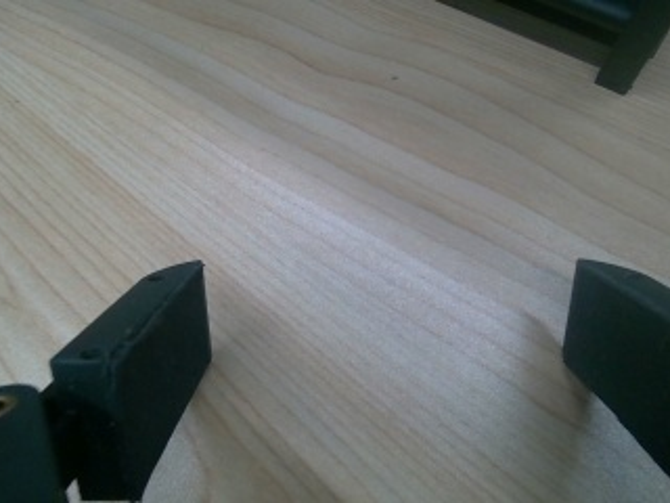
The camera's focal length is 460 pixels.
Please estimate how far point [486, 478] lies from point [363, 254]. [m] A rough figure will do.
0.07 meters
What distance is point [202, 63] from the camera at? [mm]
177 millimeters
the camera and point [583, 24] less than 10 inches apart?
Yes
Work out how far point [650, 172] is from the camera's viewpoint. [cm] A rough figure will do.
15 centimeters
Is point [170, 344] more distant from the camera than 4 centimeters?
Yes
